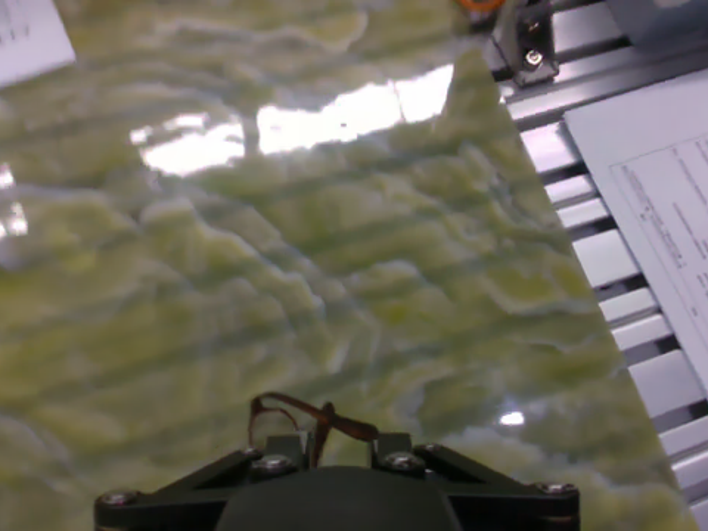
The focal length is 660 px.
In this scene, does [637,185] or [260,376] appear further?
[637,185]

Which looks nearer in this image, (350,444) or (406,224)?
(350,444)

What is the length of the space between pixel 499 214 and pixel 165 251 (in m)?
0.20

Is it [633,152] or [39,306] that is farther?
[633,152]

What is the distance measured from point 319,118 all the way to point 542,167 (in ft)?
0.48

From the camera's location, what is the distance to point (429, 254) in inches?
15.62

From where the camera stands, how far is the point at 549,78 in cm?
44.5

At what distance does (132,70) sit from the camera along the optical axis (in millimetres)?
422

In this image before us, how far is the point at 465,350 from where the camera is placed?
0.38 meters

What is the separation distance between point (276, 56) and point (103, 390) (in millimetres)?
233

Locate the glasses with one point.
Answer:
(350, 428)

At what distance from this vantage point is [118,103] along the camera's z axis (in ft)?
1.35

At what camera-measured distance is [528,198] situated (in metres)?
0.41

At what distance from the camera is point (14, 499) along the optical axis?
1.095ft

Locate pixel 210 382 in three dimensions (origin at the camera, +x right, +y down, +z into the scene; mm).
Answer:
(-78, 63, 361)

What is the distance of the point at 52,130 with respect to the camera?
40.3 cm

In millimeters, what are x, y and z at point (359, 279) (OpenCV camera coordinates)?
(3, 8, 388)

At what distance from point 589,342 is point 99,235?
289mm
